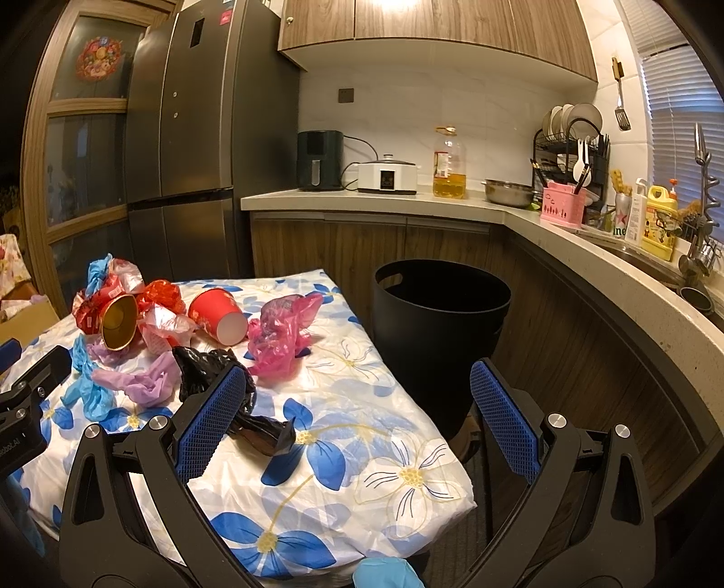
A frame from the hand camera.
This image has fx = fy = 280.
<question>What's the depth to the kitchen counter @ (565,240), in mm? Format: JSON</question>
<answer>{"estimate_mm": 409}</answer>
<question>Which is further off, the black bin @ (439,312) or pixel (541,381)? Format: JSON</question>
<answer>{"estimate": "pixel (541,381)"}</answer>
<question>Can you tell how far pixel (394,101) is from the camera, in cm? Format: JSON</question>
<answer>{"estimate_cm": 121.5}</answer>
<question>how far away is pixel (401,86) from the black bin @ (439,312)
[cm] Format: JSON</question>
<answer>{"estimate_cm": 139.9}</answer>
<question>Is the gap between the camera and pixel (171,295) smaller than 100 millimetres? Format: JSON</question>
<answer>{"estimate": false}</answer>
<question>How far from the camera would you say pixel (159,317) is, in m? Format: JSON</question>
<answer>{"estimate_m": 0.301}</answer>
